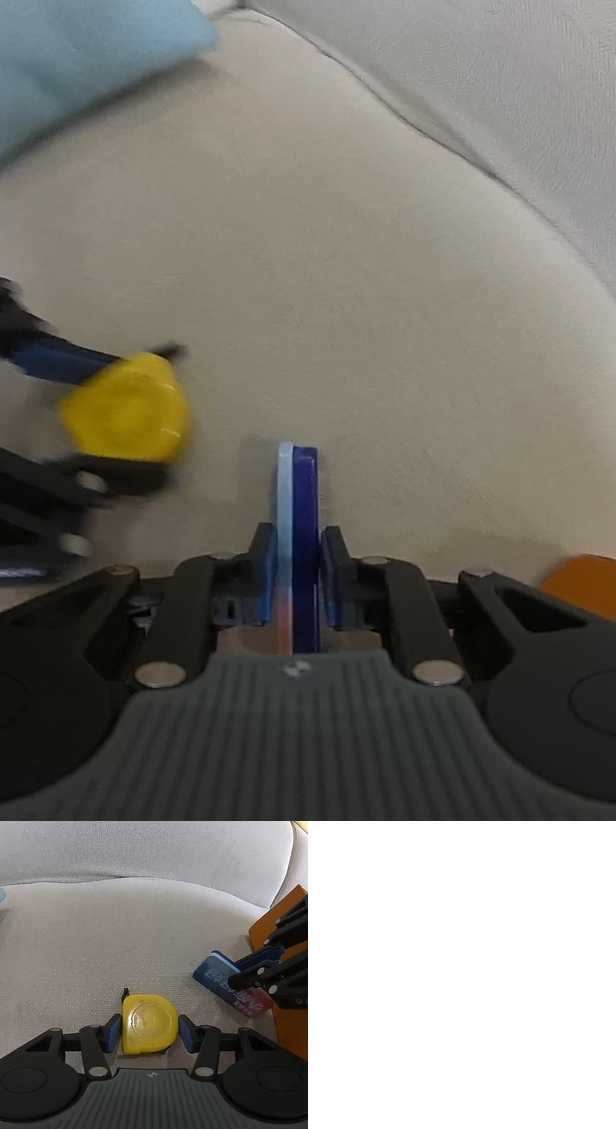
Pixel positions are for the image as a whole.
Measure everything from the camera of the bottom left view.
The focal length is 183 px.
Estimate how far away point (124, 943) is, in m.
0.233
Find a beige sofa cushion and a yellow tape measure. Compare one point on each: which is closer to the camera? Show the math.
Beige sofa cushion: pixel (102, 935), depth ≈ 23.0 cm
Yellow tape measure: pixel (150, 1024), depth ≈ 13.3 cm
Comparison: 13.3 < 23.0
Closer: yellow tape measure
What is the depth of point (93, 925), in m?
0.233
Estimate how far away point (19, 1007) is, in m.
0.164
